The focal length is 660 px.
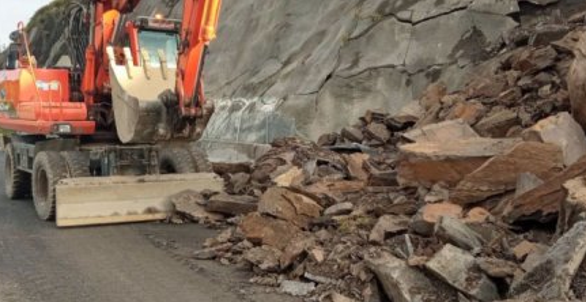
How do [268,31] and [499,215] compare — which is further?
[268,31]

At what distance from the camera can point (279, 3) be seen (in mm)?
20364

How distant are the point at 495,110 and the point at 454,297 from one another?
15.5 feet

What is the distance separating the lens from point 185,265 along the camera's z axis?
22.6 feet

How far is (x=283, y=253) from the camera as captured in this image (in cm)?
657

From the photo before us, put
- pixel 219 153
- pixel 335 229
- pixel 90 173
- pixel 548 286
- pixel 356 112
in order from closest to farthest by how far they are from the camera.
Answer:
pixel 548 286
pixel 335 229
pixel 90 173
pixel 356 112
pixel 219 153

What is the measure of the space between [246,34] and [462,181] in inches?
597

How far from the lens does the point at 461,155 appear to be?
23.9ft

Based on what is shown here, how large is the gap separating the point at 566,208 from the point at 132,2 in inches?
291

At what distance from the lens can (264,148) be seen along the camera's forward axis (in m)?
15.2

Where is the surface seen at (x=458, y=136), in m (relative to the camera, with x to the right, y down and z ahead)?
(2.09, -0.18, 8.39)

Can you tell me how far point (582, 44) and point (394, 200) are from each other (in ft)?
8.79

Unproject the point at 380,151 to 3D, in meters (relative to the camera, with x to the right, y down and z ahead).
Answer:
(1.42, 0.01, 10.79)

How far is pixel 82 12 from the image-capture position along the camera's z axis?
1089cm

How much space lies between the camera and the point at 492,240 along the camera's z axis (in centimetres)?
586

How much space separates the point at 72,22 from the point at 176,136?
363cm

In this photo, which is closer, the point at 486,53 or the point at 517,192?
the point at 517,192

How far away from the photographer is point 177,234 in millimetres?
8472

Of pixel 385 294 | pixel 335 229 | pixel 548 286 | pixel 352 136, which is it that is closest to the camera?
pixel 548 286

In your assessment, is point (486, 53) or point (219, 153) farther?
point (219, 153)

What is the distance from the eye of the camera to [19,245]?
25.9 feet

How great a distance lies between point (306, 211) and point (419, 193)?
1301 millimetres

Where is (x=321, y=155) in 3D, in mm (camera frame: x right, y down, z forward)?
(461, 78, 10716)
